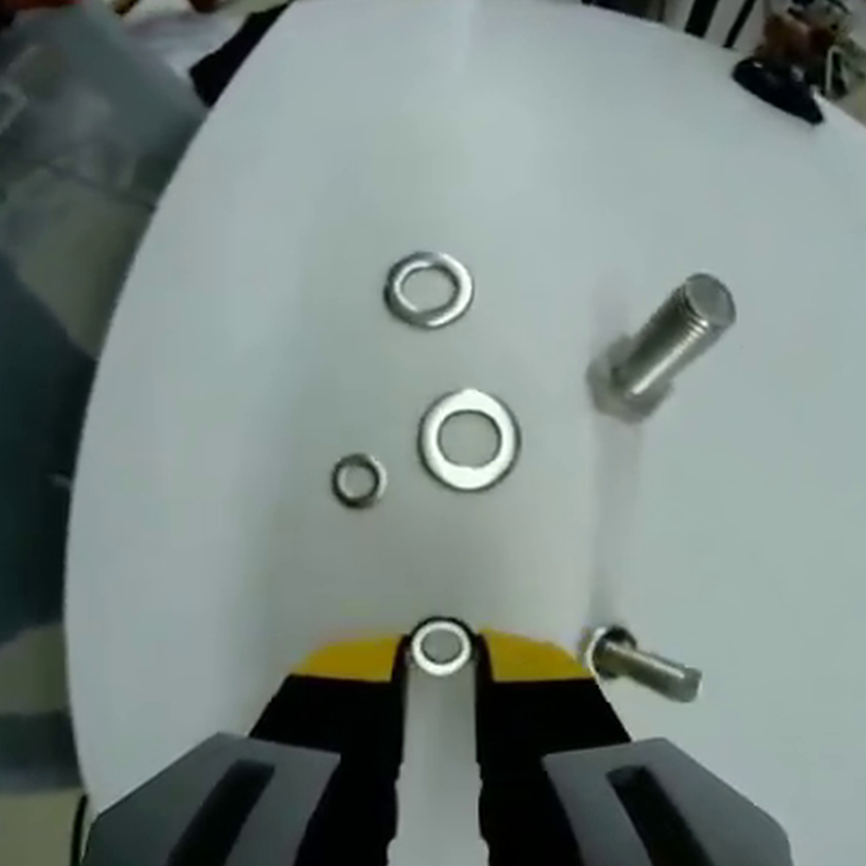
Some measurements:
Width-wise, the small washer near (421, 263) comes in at 3.4 cm.
